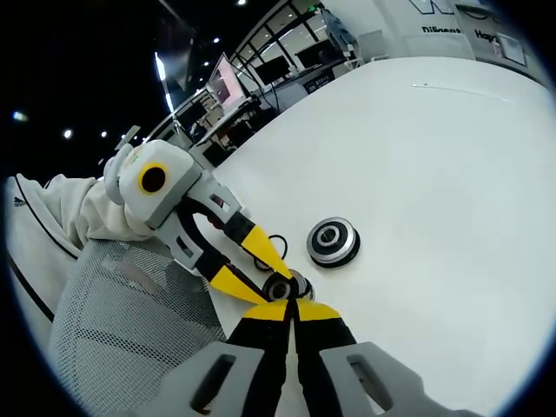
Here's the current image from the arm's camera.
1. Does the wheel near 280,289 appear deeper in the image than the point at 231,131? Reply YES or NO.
NO
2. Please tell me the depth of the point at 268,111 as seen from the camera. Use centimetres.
234.6 centimetres
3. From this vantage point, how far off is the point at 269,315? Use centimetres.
8.0 centimetres
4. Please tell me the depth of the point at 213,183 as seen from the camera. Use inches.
6.5 inches
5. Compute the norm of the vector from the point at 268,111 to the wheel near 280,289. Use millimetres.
2695 millimetres
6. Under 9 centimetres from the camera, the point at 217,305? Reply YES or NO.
NO
